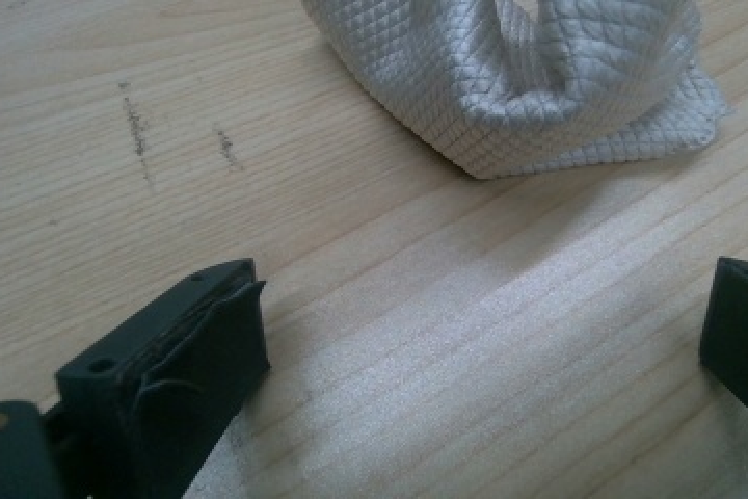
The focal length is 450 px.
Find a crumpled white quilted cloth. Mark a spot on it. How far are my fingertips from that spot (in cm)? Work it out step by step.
Where the fingertips would meet: at (473, 279), depth: about 11.4 cm
Crumpled white quilted cloth: at (535, 86), depth: about 8.3 cm
Forward = object depth - fingertip depth = 8.3 - 11.4 = -3.1 cm
Right of the fingertips: about 0.9 cm
Down from the fingertips: about -3.8 cm
Total distance = sqrt(forward^2 + right^2 + down^2) = sqrt((-3.1)^2 + 0.9^2 + (-3.8)^2) = 5.0 cm
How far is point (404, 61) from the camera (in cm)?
10.8
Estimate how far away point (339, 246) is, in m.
0.11
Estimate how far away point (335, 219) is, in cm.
11.3
